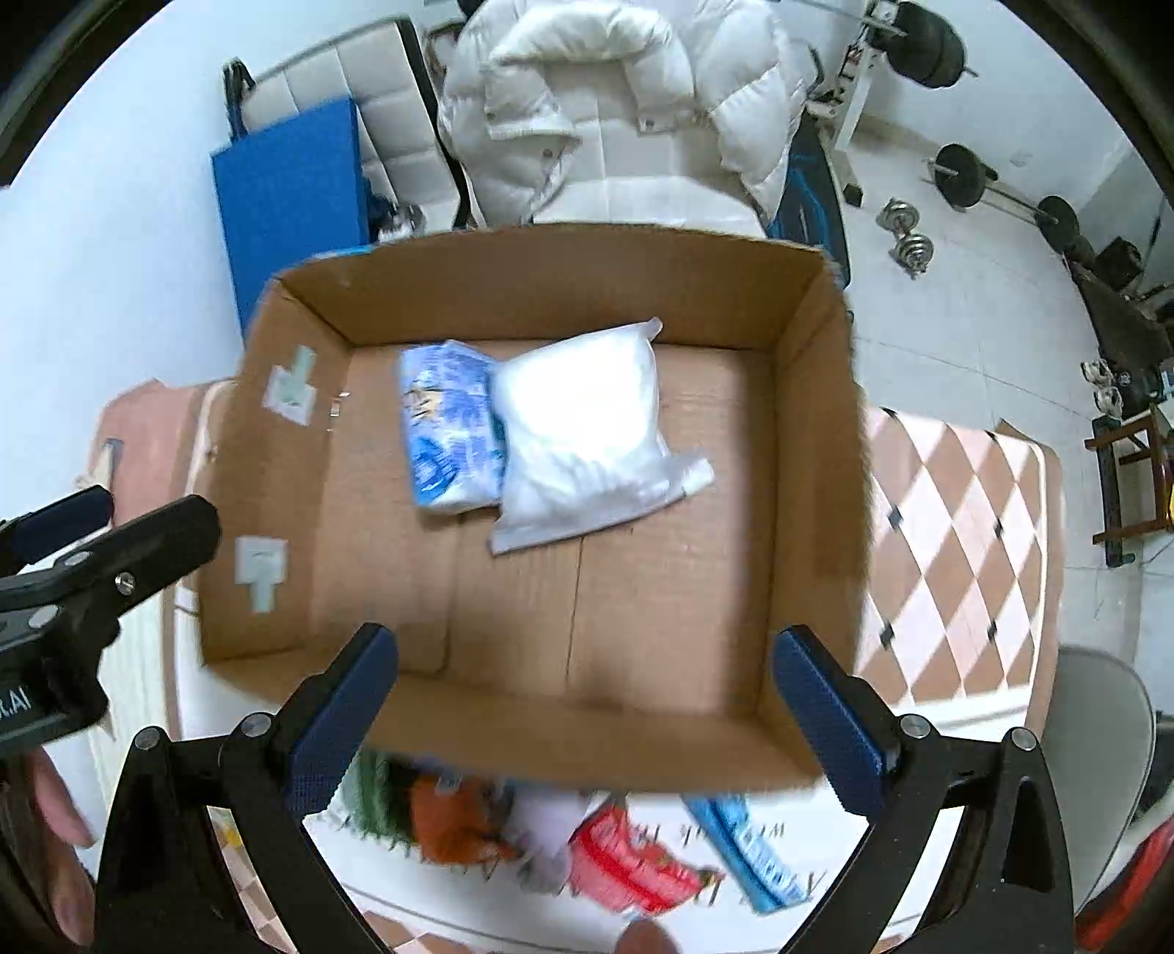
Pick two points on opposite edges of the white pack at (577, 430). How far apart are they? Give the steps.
True size ≈ 10.1 cm
Edge pixels: (552, 344), (606, 526)
Size in the image = √((606 − 552)² + (526 − 344)²) = 190 px
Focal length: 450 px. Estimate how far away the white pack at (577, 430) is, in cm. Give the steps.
Depth = focal length × true size / size in the image = 450 × 10.1 / 190 = 23.9 cm
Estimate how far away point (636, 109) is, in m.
0.53
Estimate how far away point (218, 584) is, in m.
0.19
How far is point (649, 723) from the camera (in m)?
0.23
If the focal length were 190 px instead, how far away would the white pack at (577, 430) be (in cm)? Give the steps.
Depth = focal length × true size / size in the image = 190 × 10.1 / 190 = 10.1 cm
